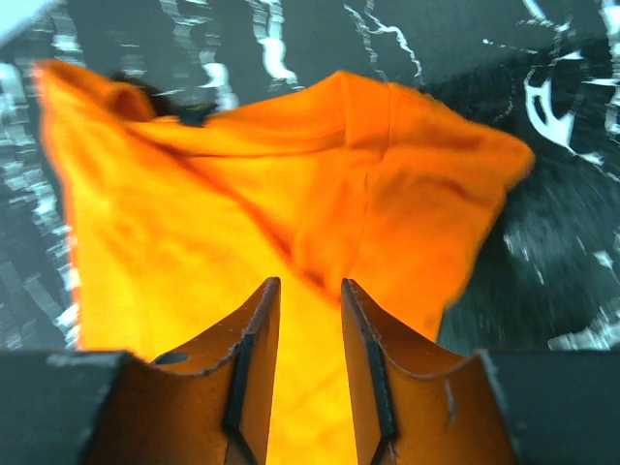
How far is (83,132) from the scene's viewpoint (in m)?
0.20

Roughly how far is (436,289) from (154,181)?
15.3cm

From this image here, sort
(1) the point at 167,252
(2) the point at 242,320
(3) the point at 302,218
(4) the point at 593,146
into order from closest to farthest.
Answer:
(2) the point at 242,320 < (4) the point at 593,146 < (3) the point at 302,218 < (1) the point at 167,252

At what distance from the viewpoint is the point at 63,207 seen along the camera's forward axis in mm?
259

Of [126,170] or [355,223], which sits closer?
[355,223]

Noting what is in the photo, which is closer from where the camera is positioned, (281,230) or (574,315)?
(574,315)

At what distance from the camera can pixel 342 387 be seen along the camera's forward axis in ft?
0.67

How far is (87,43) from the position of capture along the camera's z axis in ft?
0.71

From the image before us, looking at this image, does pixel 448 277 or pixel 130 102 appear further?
pixel 130 102

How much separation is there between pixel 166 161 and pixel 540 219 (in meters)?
0.17

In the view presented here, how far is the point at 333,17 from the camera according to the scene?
0.526 ft

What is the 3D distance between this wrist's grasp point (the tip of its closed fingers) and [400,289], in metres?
0.05

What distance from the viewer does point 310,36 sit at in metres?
0.17

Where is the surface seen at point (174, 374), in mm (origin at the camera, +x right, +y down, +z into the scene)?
(-15, 15, 42)

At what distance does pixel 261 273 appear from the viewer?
0.20 meters

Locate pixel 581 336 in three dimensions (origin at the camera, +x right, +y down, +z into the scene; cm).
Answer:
(10.9, 4.1, 15.2)

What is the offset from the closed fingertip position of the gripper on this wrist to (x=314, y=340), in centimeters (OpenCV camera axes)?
(0.2, 3.6, 5.3)

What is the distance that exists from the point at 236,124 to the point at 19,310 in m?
0.27

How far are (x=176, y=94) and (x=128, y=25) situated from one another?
4.7cm

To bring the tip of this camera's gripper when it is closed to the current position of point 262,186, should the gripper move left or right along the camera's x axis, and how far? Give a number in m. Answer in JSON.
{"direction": "left", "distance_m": 0.024}

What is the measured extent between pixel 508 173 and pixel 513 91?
0.03 meters

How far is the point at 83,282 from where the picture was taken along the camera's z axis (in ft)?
0.83

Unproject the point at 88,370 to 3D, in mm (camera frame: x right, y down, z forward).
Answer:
(-20, 12, 33)

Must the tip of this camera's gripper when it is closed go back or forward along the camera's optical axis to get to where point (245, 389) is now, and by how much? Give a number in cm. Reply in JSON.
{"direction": "back", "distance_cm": 7.2}

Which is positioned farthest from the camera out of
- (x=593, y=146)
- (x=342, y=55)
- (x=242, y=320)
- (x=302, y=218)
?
(x=302, y=218)

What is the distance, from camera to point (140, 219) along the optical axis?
8.41 inches

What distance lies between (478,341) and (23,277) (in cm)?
33.1
